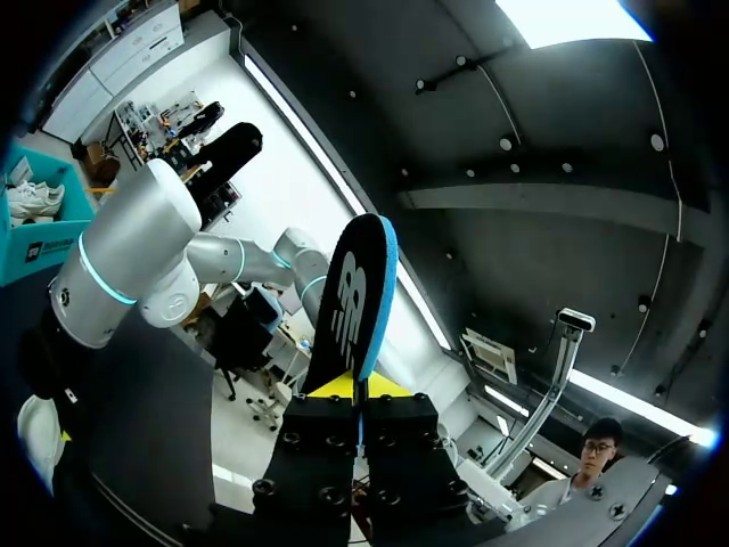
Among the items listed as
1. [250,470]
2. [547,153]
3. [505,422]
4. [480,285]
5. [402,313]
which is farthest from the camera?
[505,422]

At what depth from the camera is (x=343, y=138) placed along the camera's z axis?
2.763m

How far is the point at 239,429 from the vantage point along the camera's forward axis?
1.583 m

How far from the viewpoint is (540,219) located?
1.873 m

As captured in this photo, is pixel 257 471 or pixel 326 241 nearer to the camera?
pixel 257 471

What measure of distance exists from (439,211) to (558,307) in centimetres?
214.0

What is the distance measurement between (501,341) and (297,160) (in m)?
4.067

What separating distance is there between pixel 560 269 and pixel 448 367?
3228mm

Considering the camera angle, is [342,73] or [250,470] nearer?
[250,470]

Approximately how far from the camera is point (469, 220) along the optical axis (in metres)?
2.852

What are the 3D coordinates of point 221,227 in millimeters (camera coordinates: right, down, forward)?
(-1773, -655, 2609)

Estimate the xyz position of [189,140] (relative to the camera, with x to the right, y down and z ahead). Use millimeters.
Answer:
(-2083, -1672, 1974)

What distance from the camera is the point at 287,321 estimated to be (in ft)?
10.494

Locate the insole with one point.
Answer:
[355,299]

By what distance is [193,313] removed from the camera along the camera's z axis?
79.35 inches

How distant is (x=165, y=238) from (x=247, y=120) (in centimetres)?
338.7

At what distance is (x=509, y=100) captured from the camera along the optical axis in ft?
4.259

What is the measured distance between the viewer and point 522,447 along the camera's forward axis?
0.415 meters
